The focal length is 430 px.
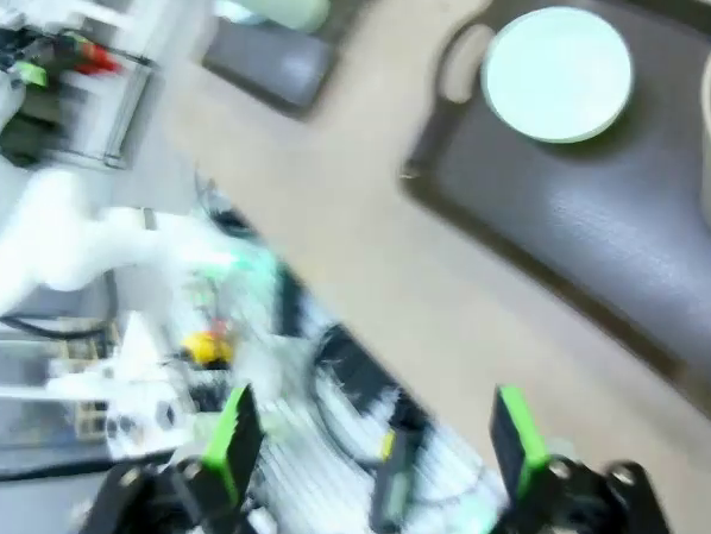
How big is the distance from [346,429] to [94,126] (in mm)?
3901

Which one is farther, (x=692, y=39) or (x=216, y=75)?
(x=216, y=75)

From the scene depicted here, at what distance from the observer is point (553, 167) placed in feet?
1.052

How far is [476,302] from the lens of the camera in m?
0.364

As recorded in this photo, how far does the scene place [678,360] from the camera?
24.1cm

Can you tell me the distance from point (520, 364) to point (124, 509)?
12.62 inches

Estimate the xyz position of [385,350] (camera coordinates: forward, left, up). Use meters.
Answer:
(0.425, -0.030, -0.083)

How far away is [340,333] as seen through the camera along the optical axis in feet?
2.085

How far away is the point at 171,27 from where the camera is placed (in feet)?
10.481

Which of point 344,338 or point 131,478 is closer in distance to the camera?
point 131,478

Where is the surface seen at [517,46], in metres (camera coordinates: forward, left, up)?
(0.292, -0.126, 0.174)

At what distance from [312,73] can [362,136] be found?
0.137 m

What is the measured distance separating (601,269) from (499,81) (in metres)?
0.163

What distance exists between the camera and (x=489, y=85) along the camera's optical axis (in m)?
0.302

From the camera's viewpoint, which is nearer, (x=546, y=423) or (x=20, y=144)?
(x=546, y=423)

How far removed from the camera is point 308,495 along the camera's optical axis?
679 millimetres

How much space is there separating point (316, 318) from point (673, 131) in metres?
0.569

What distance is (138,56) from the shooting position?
10.610 ft

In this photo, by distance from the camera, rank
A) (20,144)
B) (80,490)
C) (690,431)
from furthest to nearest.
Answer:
(20,144) → (80,490) → (690,431)

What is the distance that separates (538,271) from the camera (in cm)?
31.6

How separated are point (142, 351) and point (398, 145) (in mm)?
925

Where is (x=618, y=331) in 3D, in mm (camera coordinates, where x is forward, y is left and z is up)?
(266, -188, -45)

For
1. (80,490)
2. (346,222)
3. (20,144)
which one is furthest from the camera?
(20,144)
